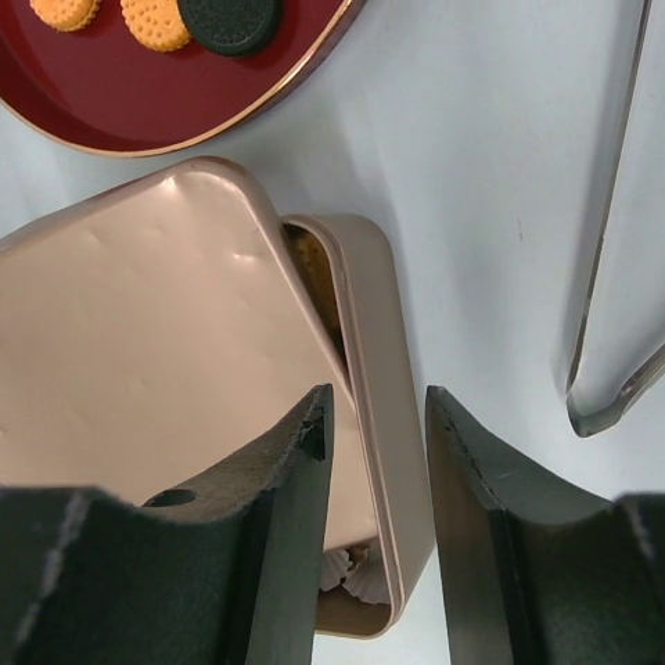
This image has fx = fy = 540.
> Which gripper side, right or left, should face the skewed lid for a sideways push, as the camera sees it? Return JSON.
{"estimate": "left"}
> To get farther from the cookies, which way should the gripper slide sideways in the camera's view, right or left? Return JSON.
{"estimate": "right"}
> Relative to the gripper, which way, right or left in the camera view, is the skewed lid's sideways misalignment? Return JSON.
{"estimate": "left"}
